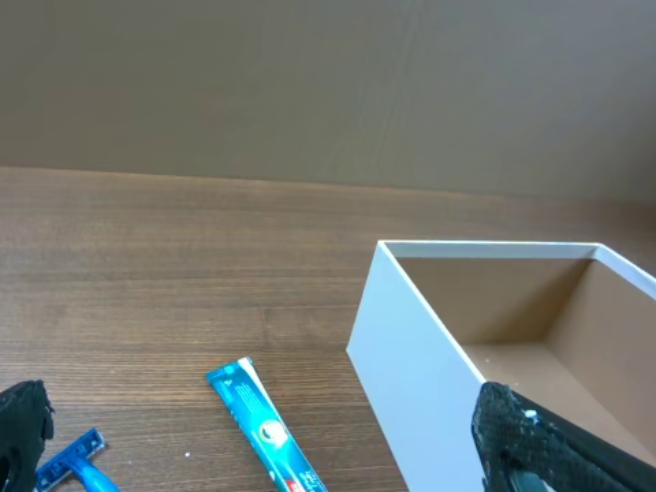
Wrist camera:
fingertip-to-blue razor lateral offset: Left: 10.4 cm.
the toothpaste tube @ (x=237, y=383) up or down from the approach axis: Down.
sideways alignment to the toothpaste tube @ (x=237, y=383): Left: 1.7 cm.
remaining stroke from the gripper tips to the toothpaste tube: 15.7 cm.
